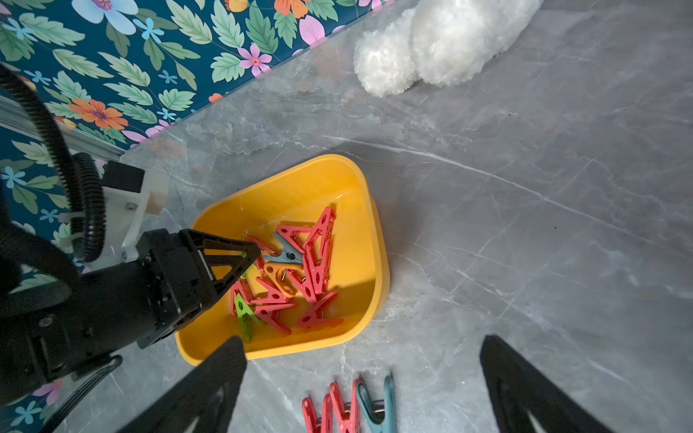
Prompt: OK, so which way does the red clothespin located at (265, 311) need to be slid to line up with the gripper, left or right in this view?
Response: right

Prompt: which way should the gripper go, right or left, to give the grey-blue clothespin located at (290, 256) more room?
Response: right

